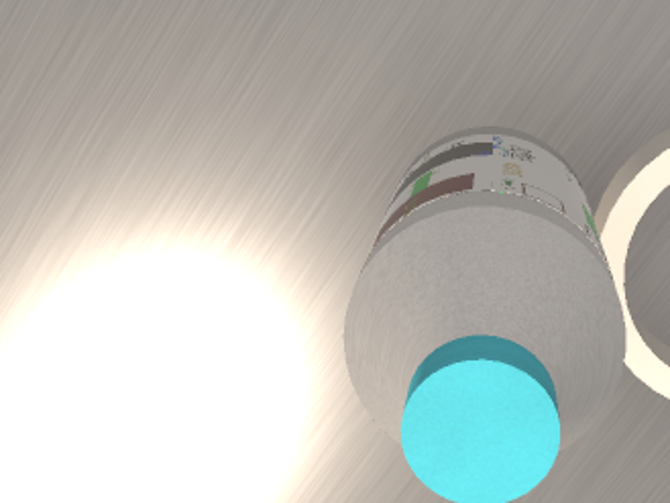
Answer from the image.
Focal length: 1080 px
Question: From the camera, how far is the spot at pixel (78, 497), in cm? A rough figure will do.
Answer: 40 cm.

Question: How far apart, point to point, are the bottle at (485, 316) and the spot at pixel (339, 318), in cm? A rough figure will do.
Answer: 15 cm.

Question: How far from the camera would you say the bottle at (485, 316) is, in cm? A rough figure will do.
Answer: 22 cm.

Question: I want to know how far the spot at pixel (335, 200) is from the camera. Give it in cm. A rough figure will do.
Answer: 35 cm.

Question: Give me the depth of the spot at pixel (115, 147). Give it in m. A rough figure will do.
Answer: 0.36 m.

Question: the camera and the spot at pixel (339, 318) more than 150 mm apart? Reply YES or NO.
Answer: YES.

